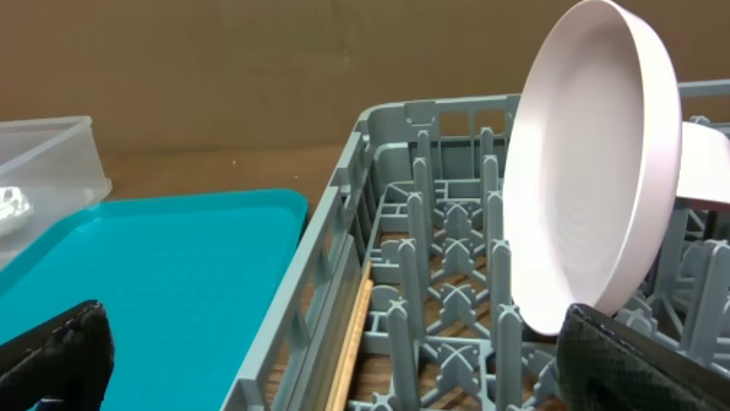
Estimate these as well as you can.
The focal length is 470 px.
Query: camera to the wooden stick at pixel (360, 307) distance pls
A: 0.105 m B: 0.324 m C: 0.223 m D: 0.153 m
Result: B
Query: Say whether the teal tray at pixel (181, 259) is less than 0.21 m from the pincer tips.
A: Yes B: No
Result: B
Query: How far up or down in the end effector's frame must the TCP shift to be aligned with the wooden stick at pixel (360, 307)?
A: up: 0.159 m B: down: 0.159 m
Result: B
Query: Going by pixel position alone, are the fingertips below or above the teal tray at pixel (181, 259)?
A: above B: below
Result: B
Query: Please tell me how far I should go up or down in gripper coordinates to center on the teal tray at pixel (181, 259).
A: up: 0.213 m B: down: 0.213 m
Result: B
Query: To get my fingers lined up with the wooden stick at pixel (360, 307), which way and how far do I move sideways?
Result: Right: 0.018 m.
